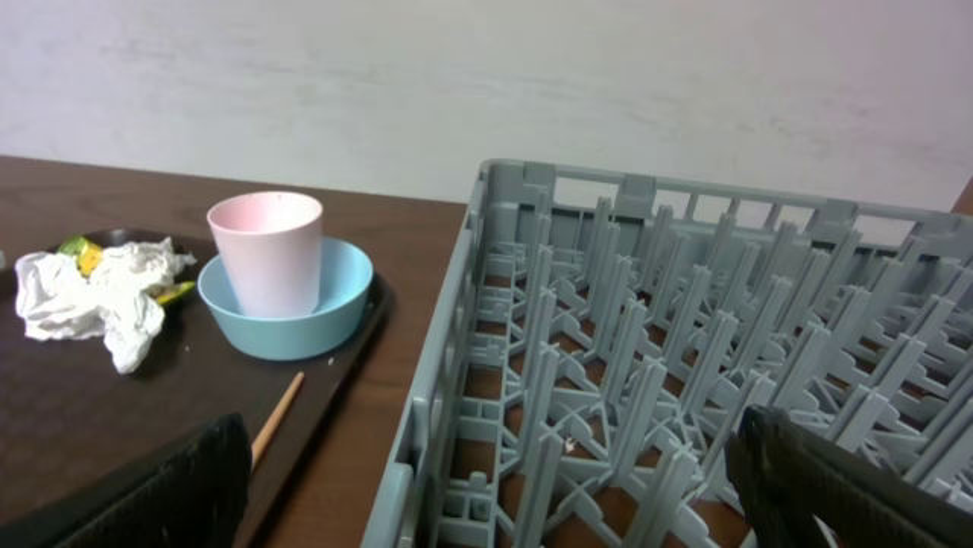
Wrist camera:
Say the cup is blown rightward. Does it drift toward the edge or the middle of the image? The middle
Would turning the camera left swing it toward or away from the cup? Toward
If someone accidentally deleted half the image and the part of the tray near (85,417) survived, which half went, right or left? Right
Would the test x < width / 2 evaluate to true for the tray near (85,417)? Yes
